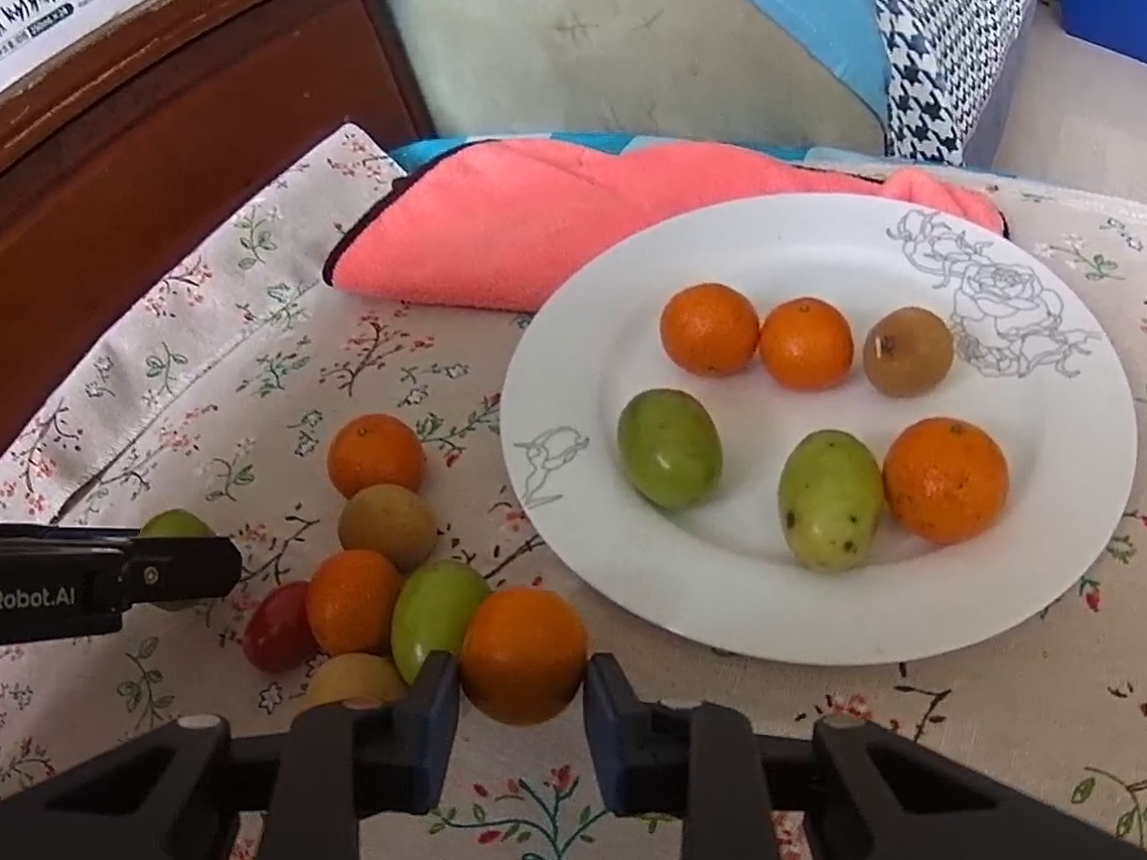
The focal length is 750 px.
Tell me the width of the green fruit @ (669, 441) in the real world. -> 1.1 in
I want to know how far the green fruit @ (669, 441) is from the camera. -> Around 7.8 in.
How far does the camera sit from the orange @ (943, 468)? -> Its depth is about 6.4 in.
what depth is the plate @ (1038, 373) at -> Maybe 7.7 in.
